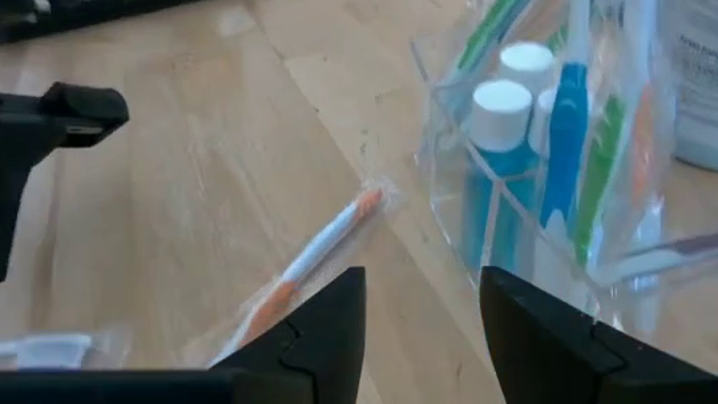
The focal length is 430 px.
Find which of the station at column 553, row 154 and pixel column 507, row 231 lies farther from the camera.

pixel column 507, row 231

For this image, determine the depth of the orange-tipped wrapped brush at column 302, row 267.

22.3 cm

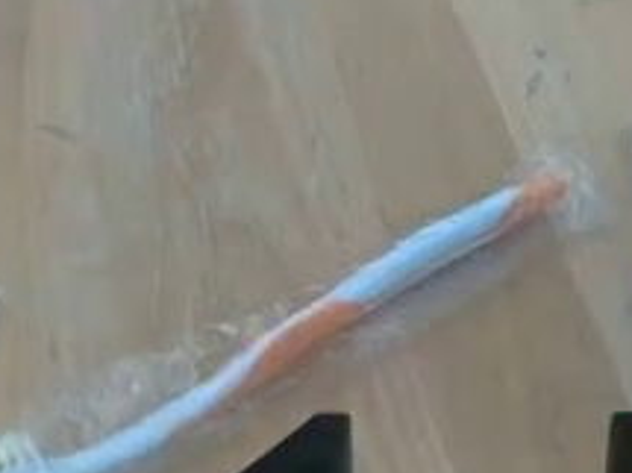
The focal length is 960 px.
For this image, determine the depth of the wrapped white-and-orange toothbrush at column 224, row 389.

20.4 cm

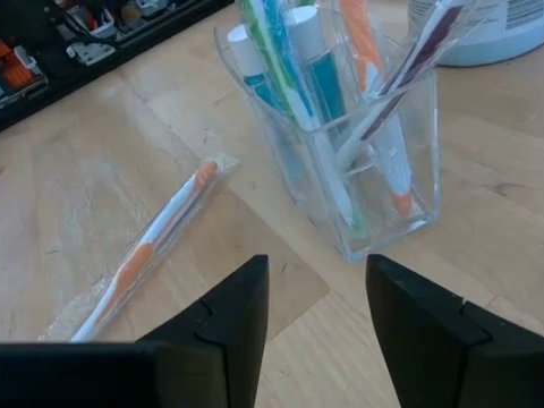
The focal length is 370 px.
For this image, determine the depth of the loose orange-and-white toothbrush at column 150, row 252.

22.9 cm

